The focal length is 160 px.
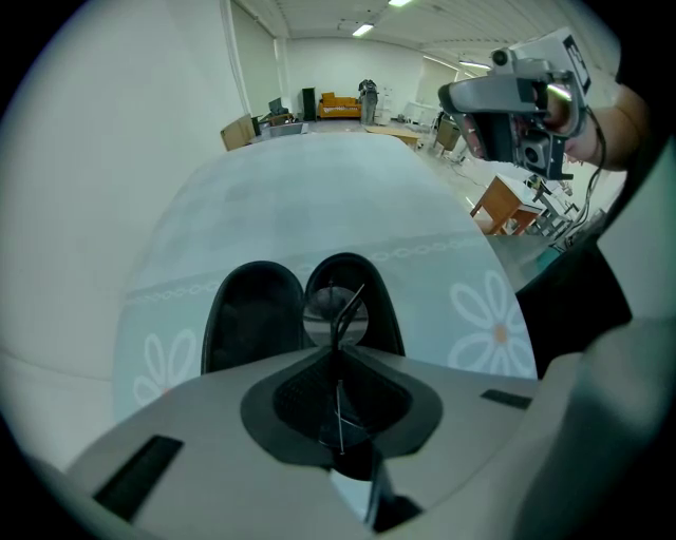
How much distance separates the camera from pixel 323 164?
0.275 meters

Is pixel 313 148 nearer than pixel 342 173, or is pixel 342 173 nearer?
pixel 342 173

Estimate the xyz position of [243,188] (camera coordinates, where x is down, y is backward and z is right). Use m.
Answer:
(-0.144, -0.243, -0.167)

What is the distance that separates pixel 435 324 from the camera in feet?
0.444

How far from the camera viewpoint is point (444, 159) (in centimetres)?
240.5

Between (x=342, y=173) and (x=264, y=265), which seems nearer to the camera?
(x=264, y=265)

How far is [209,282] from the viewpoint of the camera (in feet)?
0.511

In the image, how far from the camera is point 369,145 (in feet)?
1.081

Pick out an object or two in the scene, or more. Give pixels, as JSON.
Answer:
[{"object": "thin-framed glasses", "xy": [334, 311]}]

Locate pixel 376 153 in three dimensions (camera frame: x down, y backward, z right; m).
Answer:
(-0.257, -0.304, 0.087)

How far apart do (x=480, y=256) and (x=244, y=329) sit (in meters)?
0.283

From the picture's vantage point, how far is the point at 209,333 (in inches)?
3.32

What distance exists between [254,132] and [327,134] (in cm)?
130.7

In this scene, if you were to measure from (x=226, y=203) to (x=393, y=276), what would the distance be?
0.914 feet

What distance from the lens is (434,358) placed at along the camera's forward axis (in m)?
0.120

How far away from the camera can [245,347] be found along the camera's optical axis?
10.9 cm

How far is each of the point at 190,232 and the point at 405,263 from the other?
311mm

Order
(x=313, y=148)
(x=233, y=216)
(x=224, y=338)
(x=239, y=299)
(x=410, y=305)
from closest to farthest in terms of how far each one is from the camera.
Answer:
(x=224, y=338) < (x=239, y=299) < (x=410, y=305) < (x=233, y=216) < (x=313, y=148)
